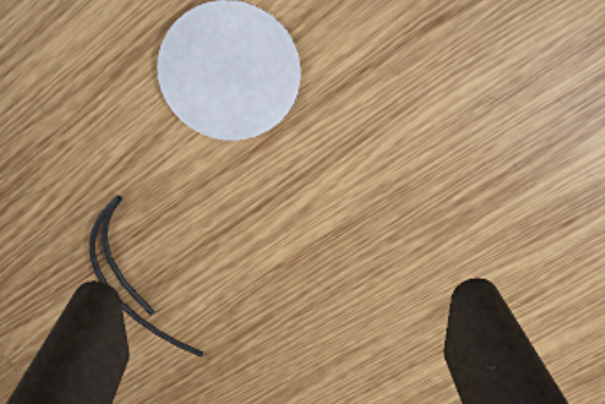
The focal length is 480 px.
[request] Going 6 inches along the direction the fingers point: short of the coaster at [228, 69] still? (yes/no)
[reply] yes
[request] Going 6 inches along the direction the fingers point: short of the spot at pixel [9, 300] still? (yes/no)
[reply] yes
[request] Could you tell me how far to the left or right the coaster at [228, 69] is from the fingers? Reply in plain English.
[reply] 1.5 inches left, approximately.
[request] In this wrist-cam shot, is the spot at pixel [9, 300] on the left or the right side of the fingers? Reply in plain English.
[reply] Left, that's it.
